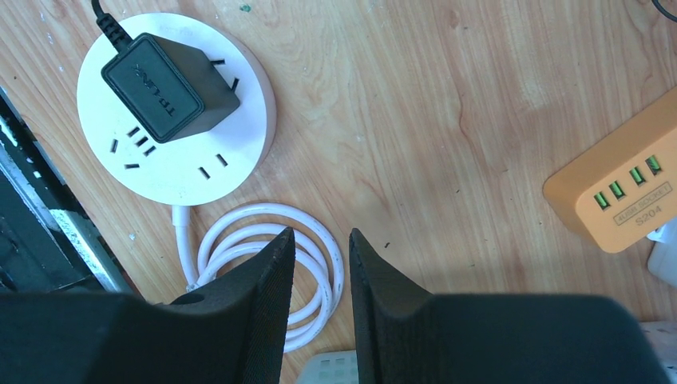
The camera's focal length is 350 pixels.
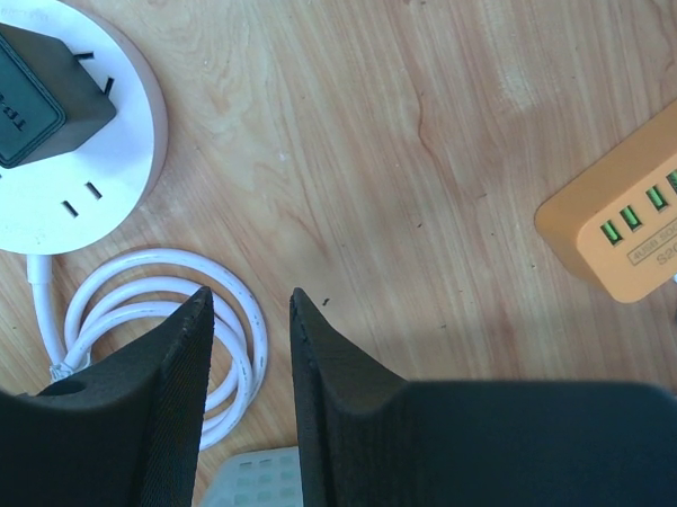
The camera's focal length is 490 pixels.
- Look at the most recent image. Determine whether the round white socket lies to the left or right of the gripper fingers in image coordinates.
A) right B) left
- B)
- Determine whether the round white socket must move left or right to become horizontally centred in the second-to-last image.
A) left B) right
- B)
